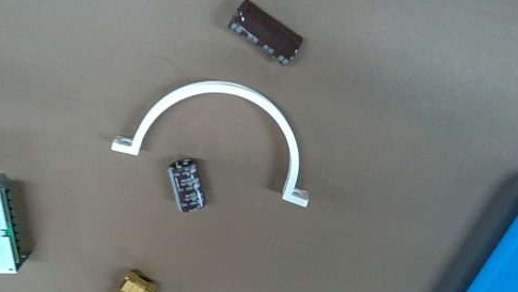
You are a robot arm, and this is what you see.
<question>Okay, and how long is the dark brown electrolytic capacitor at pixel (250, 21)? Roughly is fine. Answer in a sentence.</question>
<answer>It's about 6 cm long.</answer>
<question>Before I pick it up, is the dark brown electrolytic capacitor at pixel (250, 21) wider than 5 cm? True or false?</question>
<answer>false</answer>
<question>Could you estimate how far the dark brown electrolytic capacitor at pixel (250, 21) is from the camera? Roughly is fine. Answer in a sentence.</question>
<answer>The camera is 35 cm from the dark brown electrolytic capacitor at pixel (250, 21).</answer>
